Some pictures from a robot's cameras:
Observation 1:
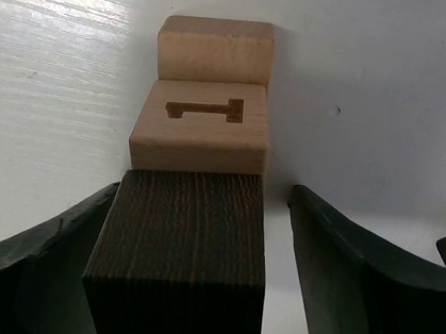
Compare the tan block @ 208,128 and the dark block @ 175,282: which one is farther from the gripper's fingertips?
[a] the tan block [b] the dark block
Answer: b
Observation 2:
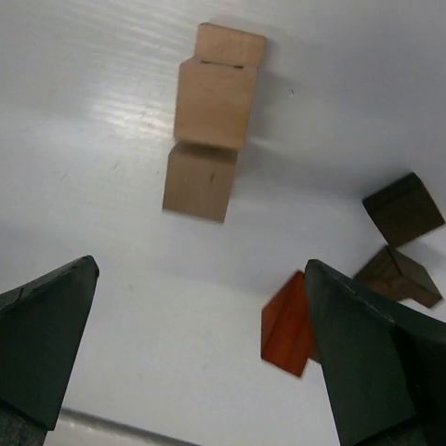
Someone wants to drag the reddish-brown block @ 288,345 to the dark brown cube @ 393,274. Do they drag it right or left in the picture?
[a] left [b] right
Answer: b
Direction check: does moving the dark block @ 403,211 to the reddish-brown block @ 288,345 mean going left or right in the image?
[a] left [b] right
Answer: a
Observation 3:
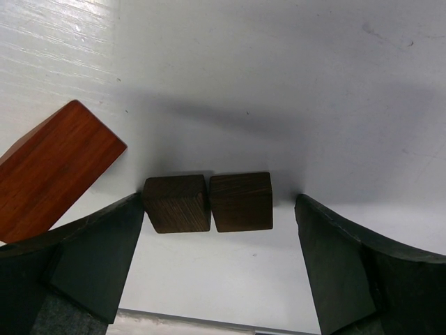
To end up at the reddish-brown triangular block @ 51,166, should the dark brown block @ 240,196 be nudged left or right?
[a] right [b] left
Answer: b
